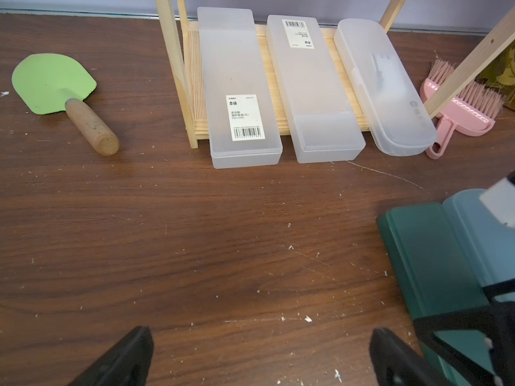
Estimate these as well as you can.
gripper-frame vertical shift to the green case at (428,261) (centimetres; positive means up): -6.1
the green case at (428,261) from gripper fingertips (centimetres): 21.6
